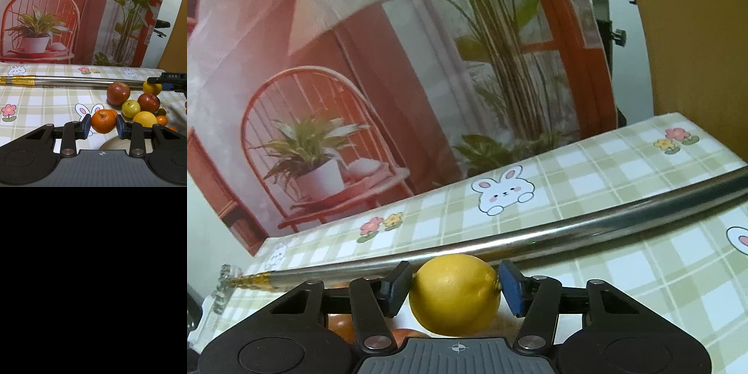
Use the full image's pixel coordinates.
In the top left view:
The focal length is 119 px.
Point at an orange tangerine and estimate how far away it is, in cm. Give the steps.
Pixel: (103, 121)
Edges: (101, 133), (106, 109)
Apparent size = sqrt((106 - 101)**2 + (133 - 109)**2) = 25 px
Real size ~ 3.2 cm
Distance from the camera = focal length * real size / apparent size = 119 * 3.2 / 25 = 15.2 cm
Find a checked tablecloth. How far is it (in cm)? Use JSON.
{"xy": [25, 102], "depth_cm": 25.0}
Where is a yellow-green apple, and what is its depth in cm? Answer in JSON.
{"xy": [131, 108], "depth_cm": 27.5}
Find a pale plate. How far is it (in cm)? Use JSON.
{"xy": [113, 143], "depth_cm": 20.7}
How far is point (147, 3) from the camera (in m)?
0.56
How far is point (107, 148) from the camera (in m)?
0.20
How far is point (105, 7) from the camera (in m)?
0.51
